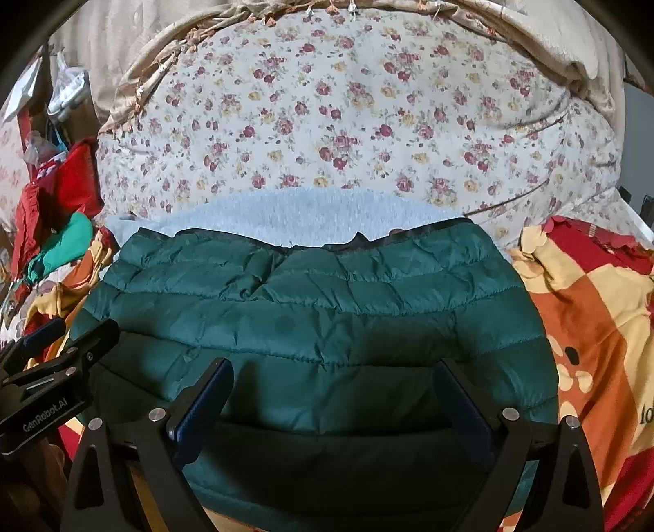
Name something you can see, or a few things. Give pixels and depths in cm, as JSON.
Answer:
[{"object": "blue fleece", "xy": [294, 213], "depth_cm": 38.8}, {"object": "jacket", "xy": [504, 314], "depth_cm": 15.1}]

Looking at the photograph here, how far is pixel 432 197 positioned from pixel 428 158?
0.072 meters

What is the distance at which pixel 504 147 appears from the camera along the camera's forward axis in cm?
34.3

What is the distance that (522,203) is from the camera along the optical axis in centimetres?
34.4

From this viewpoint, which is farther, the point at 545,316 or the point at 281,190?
the point at 281,190

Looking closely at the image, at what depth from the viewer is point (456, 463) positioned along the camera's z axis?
8.9 centimetres

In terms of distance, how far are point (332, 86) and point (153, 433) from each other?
0.515 m

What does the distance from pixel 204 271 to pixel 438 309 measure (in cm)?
19.1

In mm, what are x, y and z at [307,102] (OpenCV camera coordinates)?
(-39, -345, 370)

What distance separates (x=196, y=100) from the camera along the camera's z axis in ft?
1.289

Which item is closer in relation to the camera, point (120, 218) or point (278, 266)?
point (278, 266)

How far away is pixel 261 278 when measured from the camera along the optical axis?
202 millimetres

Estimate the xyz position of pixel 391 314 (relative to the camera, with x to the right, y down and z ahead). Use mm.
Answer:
(44, 18, 175)

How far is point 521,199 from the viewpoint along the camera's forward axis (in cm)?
34.2

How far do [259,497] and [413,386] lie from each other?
99 mm

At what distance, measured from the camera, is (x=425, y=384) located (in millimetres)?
125

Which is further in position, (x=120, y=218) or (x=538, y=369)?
(x=120, y=218)

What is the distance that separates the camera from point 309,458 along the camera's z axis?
0.099 meters
